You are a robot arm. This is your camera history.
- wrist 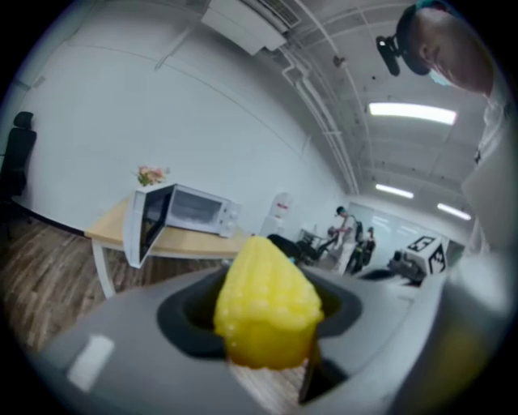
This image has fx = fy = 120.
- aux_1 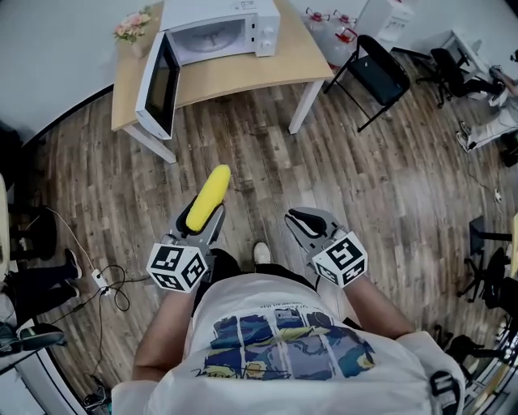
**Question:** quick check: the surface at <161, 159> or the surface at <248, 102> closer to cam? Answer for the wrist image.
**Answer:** Depth-wise, of the surface at <161, 159> and the surface at <248, 102>, the nearer is the surface at <161, 159>.

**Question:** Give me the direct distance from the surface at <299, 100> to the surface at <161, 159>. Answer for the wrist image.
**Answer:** The distance from the surface at <299, 100> to the surface at <161, 159> is 2.54m.

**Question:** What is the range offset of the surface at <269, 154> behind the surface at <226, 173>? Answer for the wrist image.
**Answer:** The depth of the surface at <269, 154> minus the depth of the surface at <226, 173> comes out to 0.31m.

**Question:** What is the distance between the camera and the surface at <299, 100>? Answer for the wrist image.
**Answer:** The image puts the surface at <299, 100> at a depth of 1.86m.

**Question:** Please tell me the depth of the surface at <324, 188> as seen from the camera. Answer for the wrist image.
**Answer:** The surface at <324, 188> is at a depth of 3.26m.

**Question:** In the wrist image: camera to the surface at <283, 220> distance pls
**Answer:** From where the picture was taken, the surface at <283, 220> is about 2.06m away.

